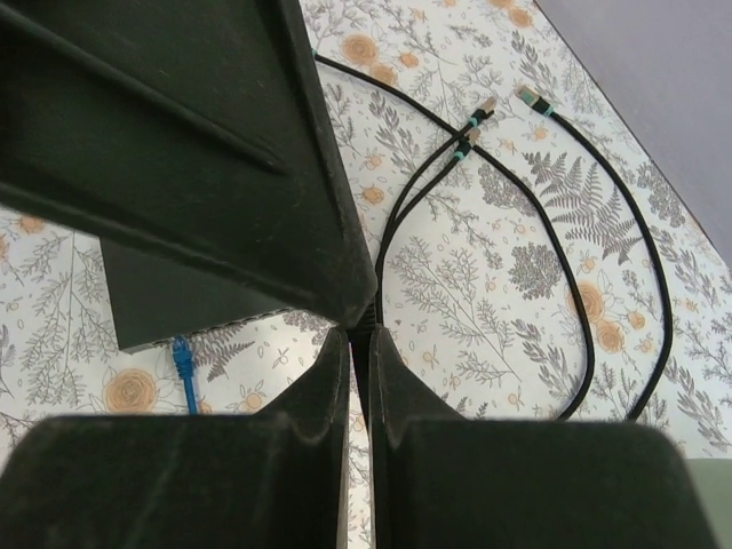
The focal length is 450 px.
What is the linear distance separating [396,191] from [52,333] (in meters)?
0.328

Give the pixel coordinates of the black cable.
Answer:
(378,269)

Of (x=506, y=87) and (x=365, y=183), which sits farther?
(x=506, y=87)

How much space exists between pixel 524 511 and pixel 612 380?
47.0cm

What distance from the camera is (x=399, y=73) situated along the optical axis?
490 millimetres

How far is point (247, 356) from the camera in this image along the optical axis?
15.17 inches

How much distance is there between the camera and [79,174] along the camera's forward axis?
0.071 metres

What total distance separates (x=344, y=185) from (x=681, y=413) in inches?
19.24

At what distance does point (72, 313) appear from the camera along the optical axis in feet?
1.220

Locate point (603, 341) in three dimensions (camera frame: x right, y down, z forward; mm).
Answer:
(235, 61, 442)

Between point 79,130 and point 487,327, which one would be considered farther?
point 487,327

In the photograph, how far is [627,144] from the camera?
0.515m

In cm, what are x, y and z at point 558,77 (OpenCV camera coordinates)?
(22.7, -23.9, 52.6)

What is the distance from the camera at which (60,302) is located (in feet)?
1.223

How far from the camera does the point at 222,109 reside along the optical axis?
2.99 inches

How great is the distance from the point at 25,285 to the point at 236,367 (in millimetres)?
188

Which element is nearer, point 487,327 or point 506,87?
point 487,327

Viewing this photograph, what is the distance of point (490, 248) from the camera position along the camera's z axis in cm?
45.0
